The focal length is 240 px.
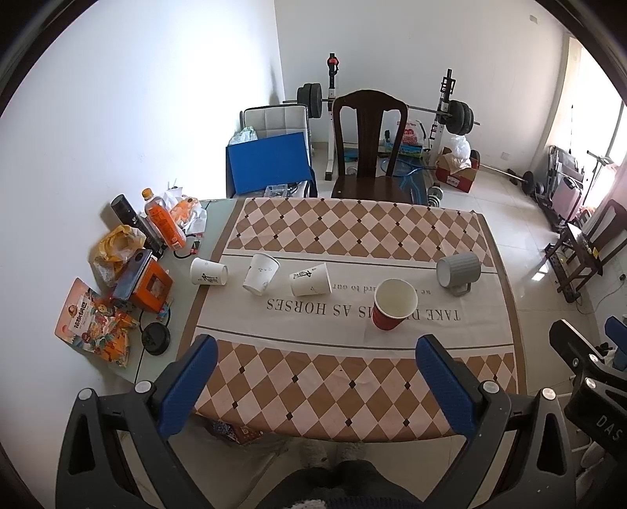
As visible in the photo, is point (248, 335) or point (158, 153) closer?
point (248, 335)

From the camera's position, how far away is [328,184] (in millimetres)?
2031

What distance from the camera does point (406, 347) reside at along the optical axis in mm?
501

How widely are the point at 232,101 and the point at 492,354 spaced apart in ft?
5.326

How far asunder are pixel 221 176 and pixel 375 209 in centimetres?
87.8

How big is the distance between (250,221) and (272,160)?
2.179ft

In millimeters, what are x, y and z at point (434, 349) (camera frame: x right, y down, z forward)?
(54, 38, 95)

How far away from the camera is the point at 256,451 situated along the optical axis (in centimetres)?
67.6

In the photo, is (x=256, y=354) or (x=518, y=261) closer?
(x=256, y=354)

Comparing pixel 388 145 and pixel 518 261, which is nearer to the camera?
pixel 518 261

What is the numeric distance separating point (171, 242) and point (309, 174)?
913 millimetres

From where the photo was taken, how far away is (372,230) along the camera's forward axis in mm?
709

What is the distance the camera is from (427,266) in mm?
623

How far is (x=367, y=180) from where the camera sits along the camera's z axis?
55.65 inches

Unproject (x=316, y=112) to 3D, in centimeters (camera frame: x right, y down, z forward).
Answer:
(1.7, -128.1, 173.2)

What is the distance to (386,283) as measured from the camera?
18.85 inches

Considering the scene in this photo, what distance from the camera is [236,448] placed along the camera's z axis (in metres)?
0.690

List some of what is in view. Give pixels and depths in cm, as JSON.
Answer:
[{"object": "orange bottle", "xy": [164, 225], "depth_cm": 61.2}, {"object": "checkered cloth", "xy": [352, 231], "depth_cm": 70.9}, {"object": "orange box", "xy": [151, 286], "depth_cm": 54.1}, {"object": "dark wooden chair", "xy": [368, 156], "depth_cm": 131.7}, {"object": "grey ribbed mug", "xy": [458, 270], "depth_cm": 52.3}, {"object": "red paper cup", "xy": [394, 305], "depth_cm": 49.3}]
